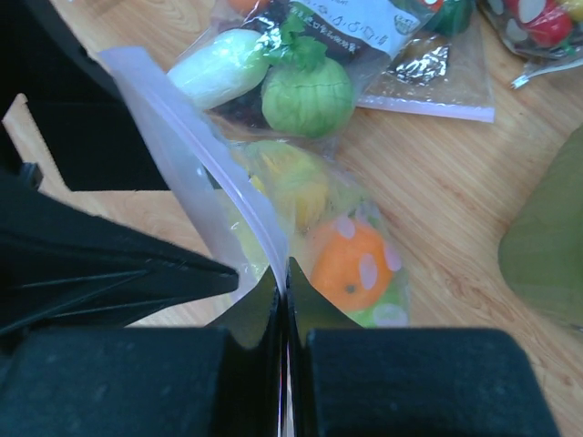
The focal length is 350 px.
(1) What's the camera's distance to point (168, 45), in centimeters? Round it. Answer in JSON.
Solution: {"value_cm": 45}
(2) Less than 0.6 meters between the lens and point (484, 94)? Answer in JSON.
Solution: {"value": true}
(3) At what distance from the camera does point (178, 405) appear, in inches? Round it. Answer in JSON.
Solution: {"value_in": 1}
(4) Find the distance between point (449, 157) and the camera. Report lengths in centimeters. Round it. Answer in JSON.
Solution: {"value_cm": 41}
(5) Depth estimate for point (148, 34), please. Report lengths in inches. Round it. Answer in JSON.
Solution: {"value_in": 18}
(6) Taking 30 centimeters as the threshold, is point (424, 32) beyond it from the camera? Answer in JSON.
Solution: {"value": true}
